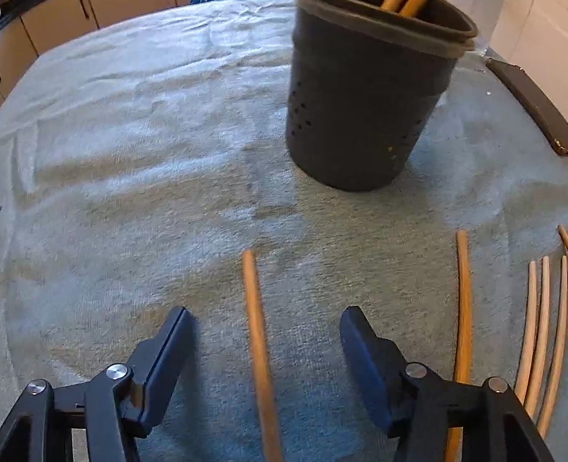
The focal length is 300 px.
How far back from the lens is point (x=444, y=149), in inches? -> 7.1
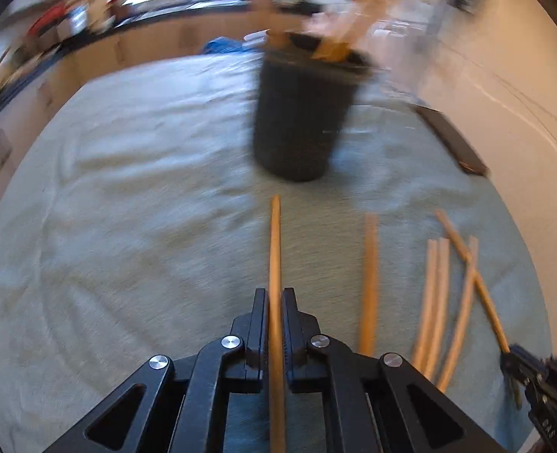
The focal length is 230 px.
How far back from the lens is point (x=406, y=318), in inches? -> 5.1
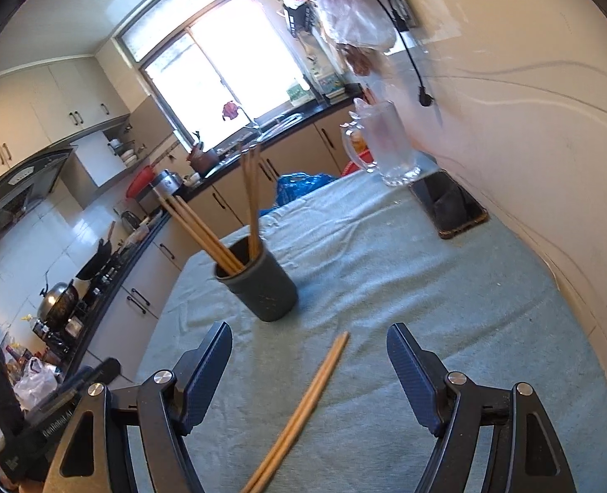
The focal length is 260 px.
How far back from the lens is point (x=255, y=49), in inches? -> 60.6
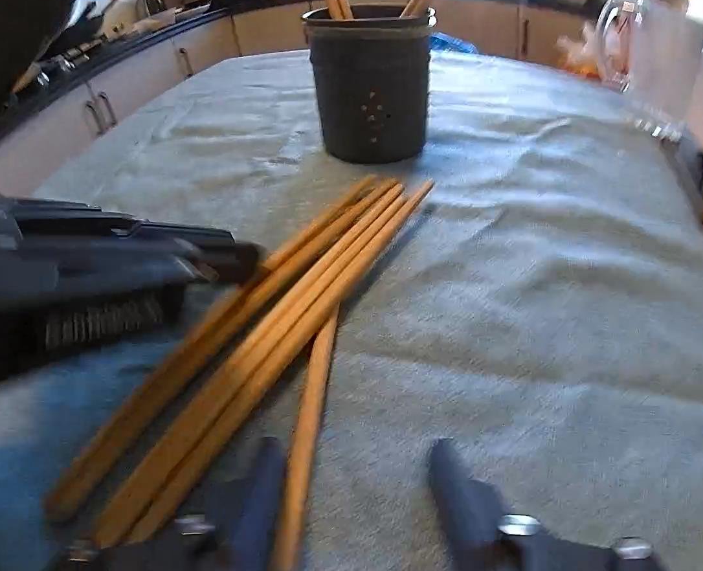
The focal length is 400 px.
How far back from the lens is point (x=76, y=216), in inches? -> 5.2
